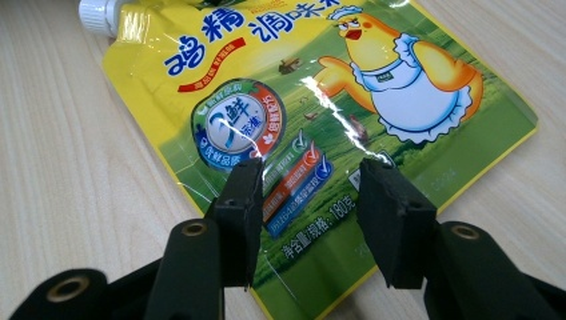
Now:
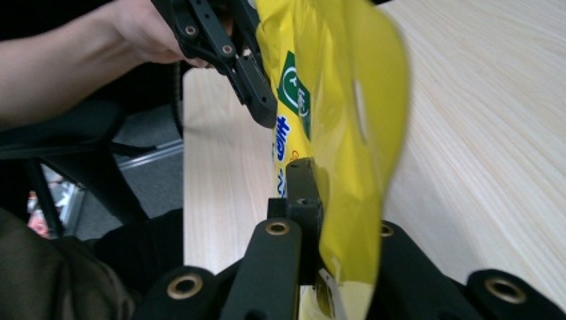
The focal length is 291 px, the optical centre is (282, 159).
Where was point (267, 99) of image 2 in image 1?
moved
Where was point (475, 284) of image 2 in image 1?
on the gripper
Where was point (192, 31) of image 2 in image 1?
moved
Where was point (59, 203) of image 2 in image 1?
out of view
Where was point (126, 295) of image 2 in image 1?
out of view
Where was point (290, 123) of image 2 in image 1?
moved
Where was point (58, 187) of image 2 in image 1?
out of view
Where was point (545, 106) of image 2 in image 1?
out of view
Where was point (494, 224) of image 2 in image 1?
[522, 38]
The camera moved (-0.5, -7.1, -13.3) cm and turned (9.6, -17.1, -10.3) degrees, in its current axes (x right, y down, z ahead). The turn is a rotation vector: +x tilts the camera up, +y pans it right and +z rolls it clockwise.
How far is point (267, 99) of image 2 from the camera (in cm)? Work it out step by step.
Match in image 1: it moved, so can't triangulate
Depth ≈ 16.8 cm
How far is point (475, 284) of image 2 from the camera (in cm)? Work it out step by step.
Match in image 1: it moves with the camera, so can't triangulate
Depth ≈ 5.6 cm
